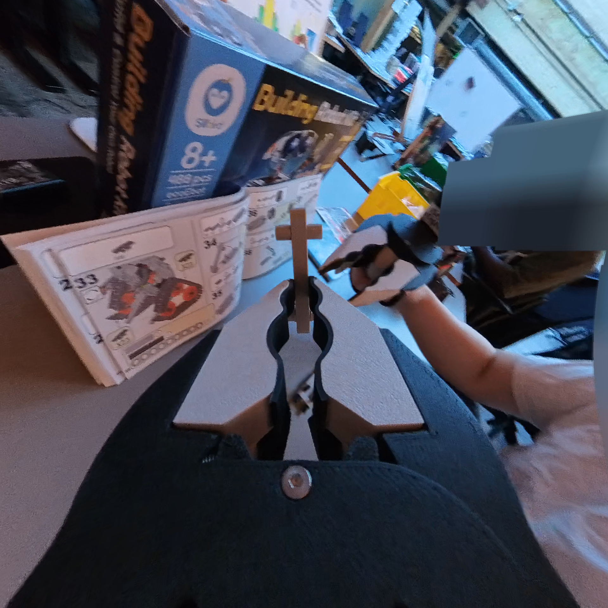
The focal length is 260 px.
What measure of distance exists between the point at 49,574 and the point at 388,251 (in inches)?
12.66

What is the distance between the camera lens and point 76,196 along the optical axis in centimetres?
28.4

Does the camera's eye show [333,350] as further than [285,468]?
Yes

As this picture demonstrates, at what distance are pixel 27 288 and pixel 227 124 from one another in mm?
218

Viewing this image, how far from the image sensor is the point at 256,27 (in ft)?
0.63

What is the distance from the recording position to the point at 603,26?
378.6cm

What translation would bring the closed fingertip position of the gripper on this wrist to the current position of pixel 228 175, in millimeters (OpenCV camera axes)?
(-69, -103, 80)

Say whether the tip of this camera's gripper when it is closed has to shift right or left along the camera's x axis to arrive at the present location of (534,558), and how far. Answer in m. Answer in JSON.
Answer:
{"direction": "right", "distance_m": 0.040}

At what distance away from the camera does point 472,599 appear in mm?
37

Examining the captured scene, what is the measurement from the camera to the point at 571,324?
111.5 cm

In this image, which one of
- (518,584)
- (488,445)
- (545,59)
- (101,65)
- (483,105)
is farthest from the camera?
(545,59)

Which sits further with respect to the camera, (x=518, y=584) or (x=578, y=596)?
(x=578, y=596)

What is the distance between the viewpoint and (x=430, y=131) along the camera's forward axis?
112.7cm

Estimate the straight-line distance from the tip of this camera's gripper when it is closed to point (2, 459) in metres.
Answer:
0.23

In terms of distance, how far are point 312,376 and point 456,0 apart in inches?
295.30

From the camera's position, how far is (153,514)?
4.6cm

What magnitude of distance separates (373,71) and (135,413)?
4743 mm

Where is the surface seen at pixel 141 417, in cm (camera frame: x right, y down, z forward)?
(-4.2, 2.9, 6.6)

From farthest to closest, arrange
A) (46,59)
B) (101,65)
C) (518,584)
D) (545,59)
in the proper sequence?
1. (545,59)
2. (46,59)
3. (101,65)
4. (518,584)

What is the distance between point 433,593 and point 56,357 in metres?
0.28

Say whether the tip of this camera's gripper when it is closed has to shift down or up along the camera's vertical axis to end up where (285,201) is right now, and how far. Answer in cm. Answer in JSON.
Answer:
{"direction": "up", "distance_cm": 12.1}

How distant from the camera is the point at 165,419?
0.215 ft

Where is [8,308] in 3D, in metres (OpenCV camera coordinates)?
(-0.237, 0.004, 0.205)

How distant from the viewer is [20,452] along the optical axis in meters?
0.17

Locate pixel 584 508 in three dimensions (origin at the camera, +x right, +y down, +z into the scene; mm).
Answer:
(304, 221, 277)

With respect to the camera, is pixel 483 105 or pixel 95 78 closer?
pixel 95 78

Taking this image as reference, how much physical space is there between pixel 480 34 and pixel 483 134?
3467 millimetres
